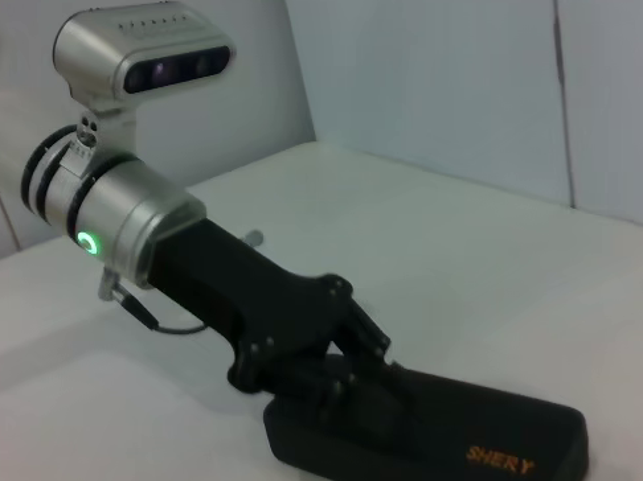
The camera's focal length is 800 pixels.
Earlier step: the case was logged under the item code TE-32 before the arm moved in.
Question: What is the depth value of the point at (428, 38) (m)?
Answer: 0.874 meters

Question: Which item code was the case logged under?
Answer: TE-32

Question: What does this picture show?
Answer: A silver robot arm with a camera mounted on it and a black gripper is reaching down to a long black case on a white surface.

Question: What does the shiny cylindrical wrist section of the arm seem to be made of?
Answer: Silver-coloured metal

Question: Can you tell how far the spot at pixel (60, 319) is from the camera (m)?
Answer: 0.773 meters

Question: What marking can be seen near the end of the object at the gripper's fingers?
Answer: It has the word "SHERY" in orange capital letters.

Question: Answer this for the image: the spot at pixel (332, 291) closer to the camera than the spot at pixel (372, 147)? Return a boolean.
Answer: true

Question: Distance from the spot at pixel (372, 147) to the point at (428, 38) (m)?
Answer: 0.186 meters

